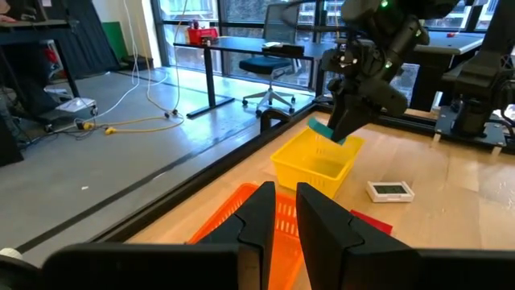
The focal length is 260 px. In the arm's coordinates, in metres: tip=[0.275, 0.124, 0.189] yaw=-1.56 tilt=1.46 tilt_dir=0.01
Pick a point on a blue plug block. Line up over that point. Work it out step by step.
Blue plug block: pixel (315, 125)
Going straight down, the gripper lands: below the picture
Gap right in the picture ≈ 0.081 m
Gap up in the picture ≈ 0.303 m
Picture right, in the arm's axes = (cos(yaw), sin(yaw)) = (cos(-1.56), sin(-1.56)) = (0.011, -1.000)
Picture up, in the arm's axes = (-sin(yaw), cos(yaw)) = (1.000, 0.011)
Move = gap right × picture right + gap up × picture up = 0.081 × (0.011, -1.000) + 0.303 × (1.000, 0.011) = (0.304, -0.078) m
Target = tip + move = (0.275, 0.124) + (0.304, -0.078) = (0.579, 0.046) m
Length of the move = √(0.304² + (-0.078)²) = 0.314 m
Lined up already (within 0.02 m)? 0.314 ≥ 0.02, so no
